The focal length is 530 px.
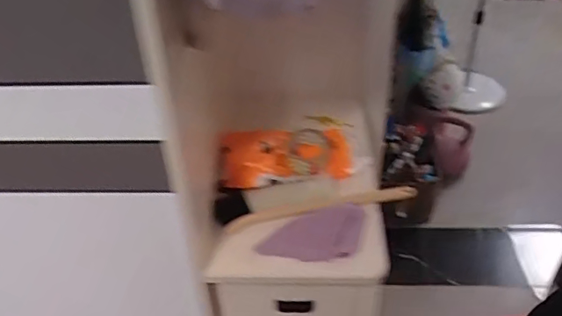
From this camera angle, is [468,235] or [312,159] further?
[468,235]

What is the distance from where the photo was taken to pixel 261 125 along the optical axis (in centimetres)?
151.0

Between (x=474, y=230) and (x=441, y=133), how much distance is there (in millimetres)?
415

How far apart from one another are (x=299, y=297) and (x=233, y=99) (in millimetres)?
576

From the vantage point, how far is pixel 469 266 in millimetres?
1998

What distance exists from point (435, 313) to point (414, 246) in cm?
30.8

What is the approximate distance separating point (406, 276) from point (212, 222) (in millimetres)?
1098

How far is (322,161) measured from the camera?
3.609ft

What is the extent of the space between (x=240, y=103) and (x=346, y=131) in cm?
34.1

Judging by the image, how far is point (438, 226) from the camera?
2014 millimetres

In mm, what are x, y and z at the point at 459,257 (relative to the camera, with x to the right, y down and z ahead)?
(679, 379, 2008)

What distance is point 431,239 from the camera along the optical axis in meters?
2.002

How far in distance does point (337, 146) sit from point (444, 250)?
1.051m

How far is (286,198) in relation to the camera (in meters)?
1.013

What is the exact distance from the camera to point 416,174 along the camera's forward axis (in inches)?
76.00

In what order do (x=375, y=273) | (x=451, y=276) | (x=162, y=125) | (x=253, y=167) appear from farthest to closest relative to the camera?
(x=451, y=276) → (x=253, y=167) → (x=375, y=273) → (x=162, y=125)

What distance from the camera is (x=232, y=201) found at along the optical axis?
100.3cm

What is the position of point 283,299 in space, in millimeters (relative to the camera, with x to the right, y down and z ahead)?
(4, 271, 1011)

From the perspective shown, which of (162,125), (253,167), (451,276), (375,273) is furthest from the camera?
(451,276)

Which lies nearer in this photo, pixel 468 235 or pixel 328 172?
pixel 328 172

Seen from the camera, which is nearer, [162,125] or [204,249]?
[162,125]

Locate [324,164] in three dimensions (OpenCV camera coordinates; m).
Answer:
(0.089, 0.014, 1.087)

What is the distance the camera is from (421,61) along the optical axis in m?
1.838
